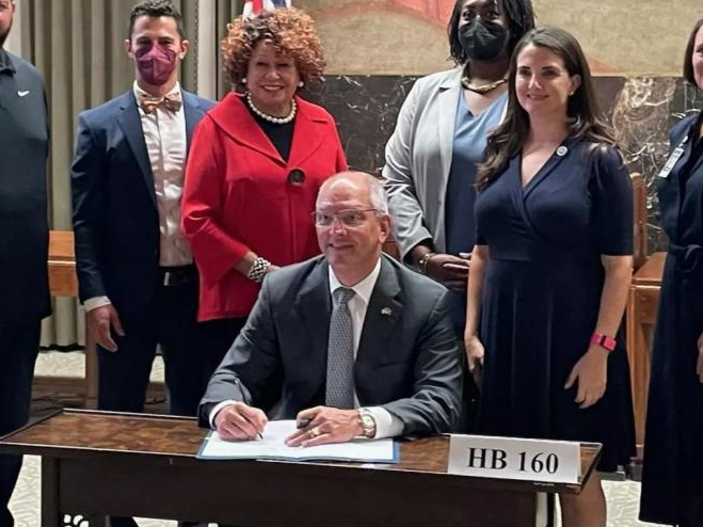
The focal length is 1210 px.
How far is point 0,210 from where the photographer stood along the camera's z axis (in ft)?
10.1

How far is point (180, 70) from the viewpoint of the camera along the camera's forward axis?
251 inches

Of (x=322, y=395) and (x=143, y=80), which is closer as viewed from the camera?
(x=322, y=395)

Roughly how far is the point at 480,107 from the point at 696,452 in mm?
1008

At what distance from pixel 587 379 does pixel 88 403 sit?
9.85ft

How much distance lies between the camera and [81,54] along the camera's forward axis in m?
6.52

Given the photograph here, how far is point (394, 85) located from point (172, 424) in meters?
3.99

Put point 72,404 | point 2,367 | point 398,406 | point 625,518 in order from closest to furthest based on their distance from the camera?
point 398,406 < point 2,367 < point 625,518 < point 72,404

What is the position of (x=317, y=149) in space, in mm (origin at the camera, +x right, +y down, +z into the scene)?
(-91, -304, 3226)

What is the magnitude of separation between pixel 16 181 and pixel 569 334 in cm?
147

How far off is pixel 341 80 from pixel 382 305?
388 centimetres

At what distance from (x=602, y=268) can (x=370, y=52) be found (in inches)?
152

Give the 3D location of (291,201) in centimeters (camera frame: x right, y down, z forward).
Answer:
(-16, -16, 318)

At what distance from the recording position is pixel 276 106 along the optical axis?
3.21 m

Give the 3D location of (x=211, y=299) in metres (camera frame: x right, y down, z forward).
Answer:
(-0.37, 0.09, 3.20)

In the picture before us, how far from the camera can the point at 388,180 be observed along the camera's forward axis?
3.28m

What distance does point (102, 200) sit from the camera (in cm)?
334

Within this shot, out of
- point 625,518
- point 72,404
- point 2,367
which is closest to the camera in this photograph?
point 2,367

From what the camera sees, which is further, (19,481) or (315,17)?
(315,17)

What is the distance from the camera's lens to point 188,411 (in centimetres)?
337

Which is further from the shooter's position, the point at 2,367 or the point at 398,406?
the point at 2,367

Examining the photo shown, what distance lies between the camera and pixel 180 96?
136 inches

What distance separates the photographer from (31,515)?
4.05 metres
